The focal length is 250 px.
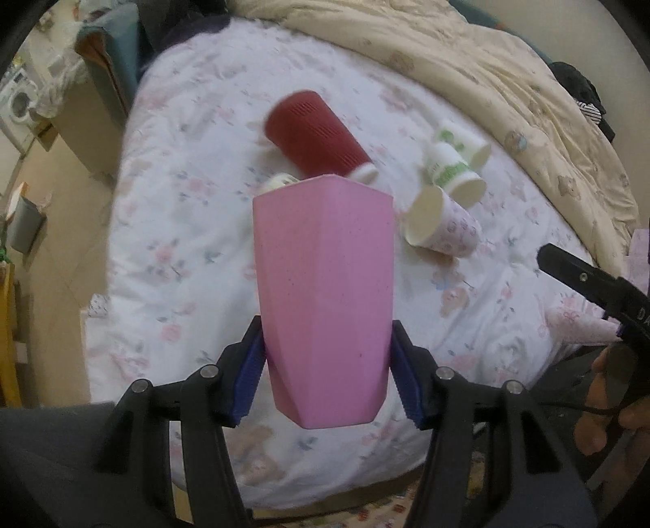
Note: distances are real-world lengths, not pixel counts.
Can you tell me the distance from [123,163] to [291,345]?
0.365 meters

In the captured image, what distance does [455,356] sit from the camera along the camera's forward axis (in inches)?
8.89

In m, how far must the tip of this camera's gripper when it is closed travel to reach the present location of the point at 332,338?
0.043

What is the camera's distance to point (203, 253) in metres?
0.235

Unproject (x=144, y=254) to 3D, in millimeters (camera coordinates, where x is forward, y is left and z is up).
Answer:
(212, 190, 7)

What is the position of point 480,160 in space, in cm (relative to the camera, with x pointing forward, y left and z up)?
(30.4, -23.3, 15.1)

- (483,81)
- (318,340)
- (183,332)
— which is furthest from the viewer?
(483,81)

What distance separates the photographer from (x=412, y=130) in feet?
1.180

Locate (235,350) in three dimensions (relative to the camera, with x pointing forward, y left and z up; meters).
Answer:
(0.090, 0.036, -0.036)

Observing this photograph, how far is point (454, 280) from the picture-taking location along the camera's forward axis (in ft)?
0.875

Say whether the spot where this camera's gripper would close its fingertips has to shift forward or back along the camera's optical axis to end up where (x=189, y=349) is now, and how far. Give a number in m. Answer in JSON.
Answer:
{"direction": "forward", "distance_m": 0.061}

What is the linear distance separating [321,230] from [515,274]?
0.337 m

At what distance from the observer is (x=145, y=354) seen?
0.173 m

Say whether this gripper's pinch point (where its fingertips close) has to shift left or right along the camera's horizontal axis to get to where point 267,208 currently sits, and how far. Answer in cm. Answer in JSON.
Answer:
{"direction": "left", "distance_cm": 2.3}

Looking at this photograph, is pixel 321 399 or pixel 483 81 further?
pixel 483 81

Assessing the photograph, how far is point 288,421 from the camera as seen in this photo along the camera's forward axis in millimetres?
185

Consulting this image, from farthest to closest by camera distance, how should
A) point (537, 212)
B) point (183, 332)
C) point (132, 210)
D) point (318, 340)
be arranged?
point (537, 212) → point (132, 210) → point (183, 332) → point (318, 340)

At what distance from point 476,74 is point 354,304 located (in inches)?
25.01

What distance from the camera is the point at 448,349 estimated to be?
0.229 m

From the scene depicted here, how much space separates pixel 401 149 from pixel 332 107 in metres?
0.130

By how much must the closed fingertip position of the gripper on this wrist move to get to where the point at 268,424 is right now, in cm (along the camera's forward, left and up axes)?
(5.1, 5.1, -10.9)

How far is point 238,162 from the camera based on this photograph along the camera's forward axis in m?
0.281

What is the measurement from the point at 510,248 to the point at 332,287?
342 millimetres

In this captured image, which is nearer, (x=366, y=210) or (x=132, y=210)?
(x=366, y=210)

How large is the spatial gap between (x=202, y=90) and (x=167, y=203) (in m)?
0.252

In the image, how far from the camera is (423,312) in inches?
9.75
